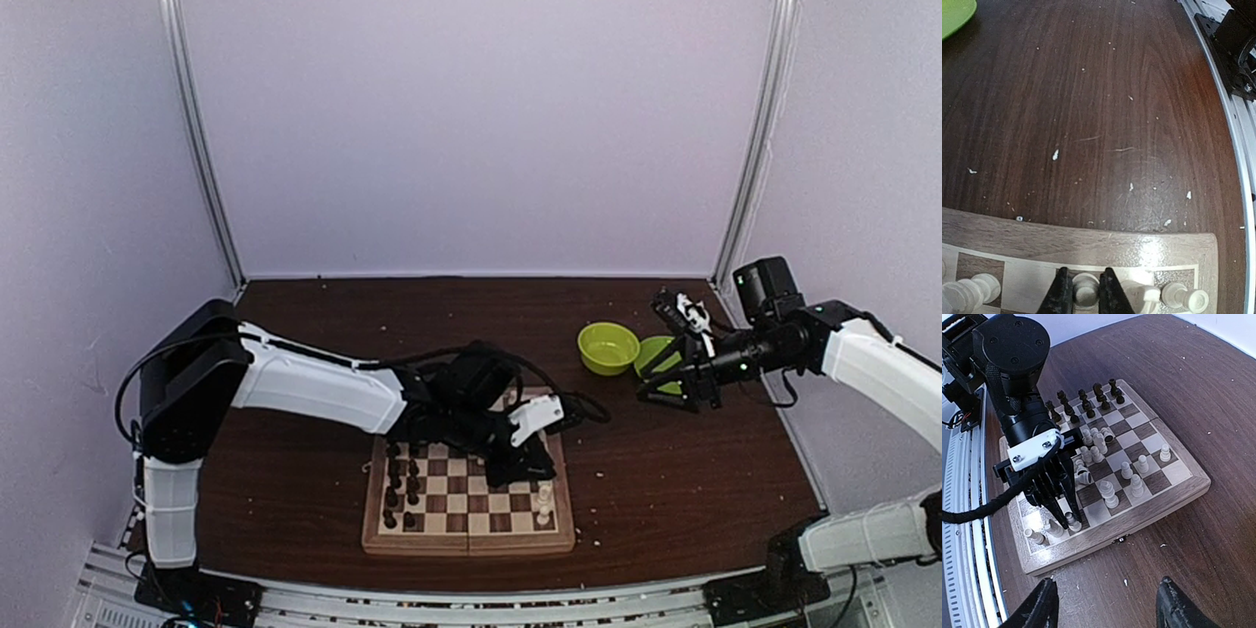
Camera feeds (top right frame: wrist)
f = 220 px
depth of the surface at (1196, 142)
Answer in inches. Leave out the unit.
8.0

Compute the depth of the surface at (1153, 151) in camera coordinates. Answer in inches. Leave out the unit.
7.4

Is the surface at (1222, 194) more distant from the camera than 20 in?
no

